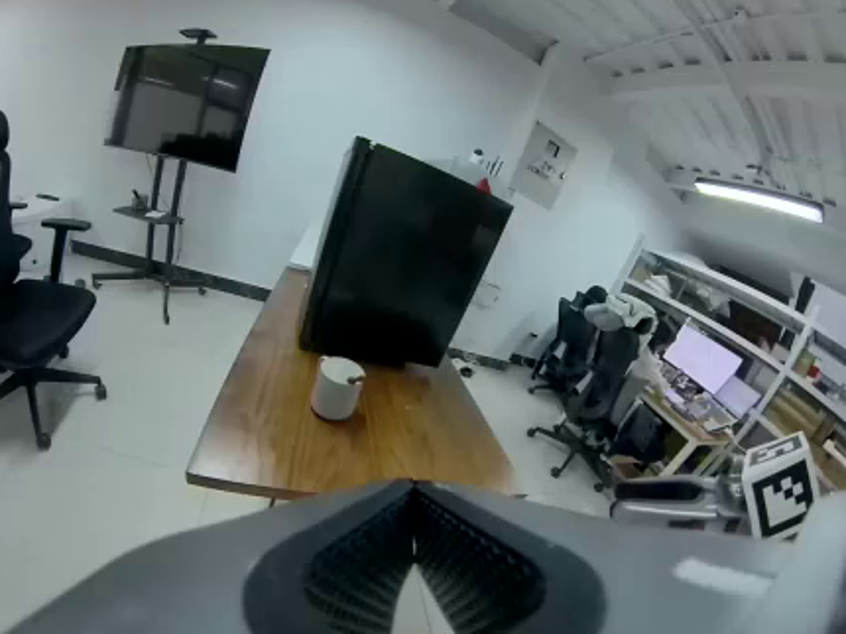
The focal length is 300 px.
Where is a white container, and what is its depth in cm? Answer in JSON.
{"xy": [337, 390], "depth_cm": 49.2}
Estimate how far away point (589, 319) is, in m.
1.693
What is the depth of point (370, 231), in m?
0.590
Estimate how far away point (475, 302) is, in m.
2.472
